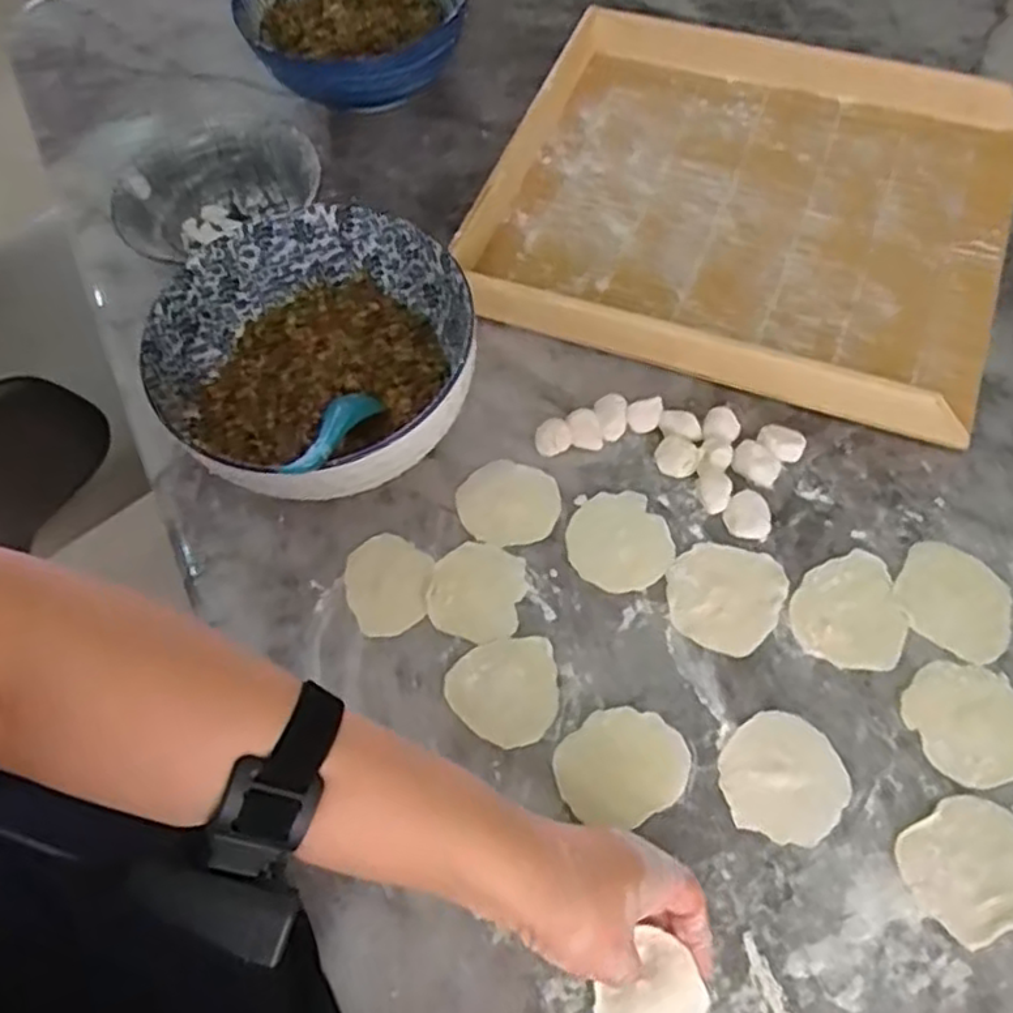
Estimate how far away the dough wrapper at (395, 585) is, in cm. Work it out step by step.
Opposite edges: (389, 533), (389, 637)
Real span ≈ 7.0 cm
Span in the image = 637 - 533 = 104 px
Focal length ≈ 820 px
Distance = focal length * real span / span in the image = 820 * 7.0 / 104 = 55.2 cm
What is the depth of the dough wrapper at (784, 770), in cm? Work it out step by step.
Opposite edges: (784, 711), (784, 845)
Real span ≈ 7.8 cm
Span in the image = 845 - 711 = 134 px
Distance = focal length * real span / span in the image = 820 * 7.8 / 134 = 47.7 cm
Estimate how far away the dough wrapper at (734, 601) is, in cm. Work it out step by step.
Opposite edges: (665, 592), (788, 592)
Real span ≈ 7.9 cm
Span in the image = 788 - 665 = 123 px
Distance = focal length * real span / span in the image = 820 * 7.9 / 123 = 52.7 cm
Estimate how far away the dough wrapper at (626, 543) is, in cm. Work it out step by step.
Opposite edges: (565, 545), (675, 546)
Real span ≈ 7.4 cm
Span in the image = sqrt((675 - 565)^2 + (546 - 545)^2) = 110 px
Distance = focal length * real span / span in the image = 820 * 7.4 / 110 = 55.2 cm
